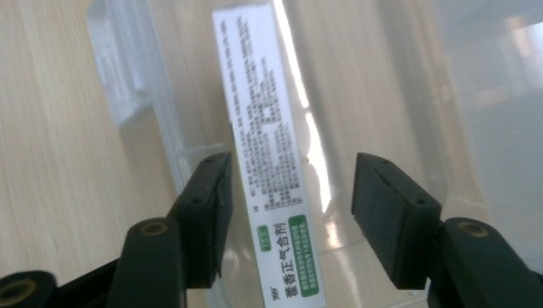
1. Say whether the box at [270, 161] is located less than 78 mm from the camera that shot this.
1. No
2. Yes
1
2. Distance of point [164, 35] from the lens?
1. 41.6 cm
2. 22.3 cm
2
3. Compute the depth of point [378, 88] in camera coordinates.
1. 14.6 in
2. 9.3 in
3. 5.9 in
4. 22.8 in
2
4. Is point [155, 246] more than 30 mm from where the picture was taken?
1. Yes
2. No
1
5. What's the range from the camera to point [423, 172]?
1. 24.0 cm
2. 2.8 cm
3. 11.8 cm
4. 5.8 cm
1
